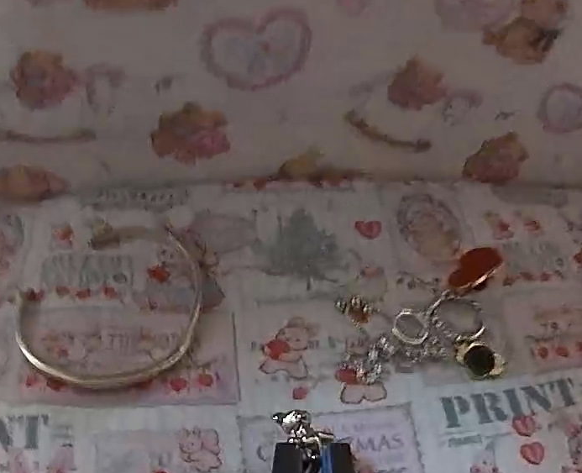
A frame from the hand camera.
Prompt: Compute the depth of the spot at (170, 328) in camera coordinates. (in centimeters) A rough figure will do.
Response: 16 centimeters

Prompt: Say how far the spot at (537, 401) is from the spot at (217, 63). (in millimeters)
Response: 160 millimeters

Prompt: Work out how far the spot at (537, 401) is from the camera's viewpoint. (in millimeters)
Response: 158 millimeters

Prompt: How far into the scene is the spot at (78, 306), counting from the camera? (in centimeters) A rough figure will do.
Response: 17 centimeters

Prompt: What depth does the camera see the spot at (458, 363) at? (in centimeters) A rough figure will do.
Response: 17 centimeters

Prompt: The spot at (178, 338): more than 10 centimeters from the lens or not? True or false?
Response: True

